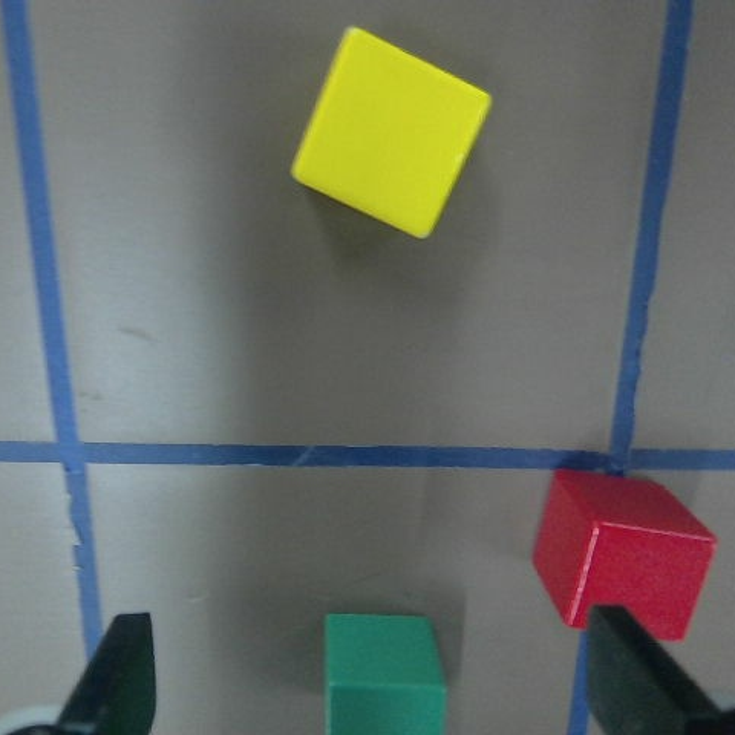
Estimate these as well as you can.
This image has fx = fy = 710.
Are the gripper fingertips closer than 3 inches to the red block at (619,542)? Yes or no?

no

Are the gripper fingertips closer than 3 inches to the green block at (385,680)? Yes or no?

no

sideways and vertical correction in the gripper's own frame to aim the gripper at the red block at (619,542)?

right: 4.2 inches, then down: 0.8 inches

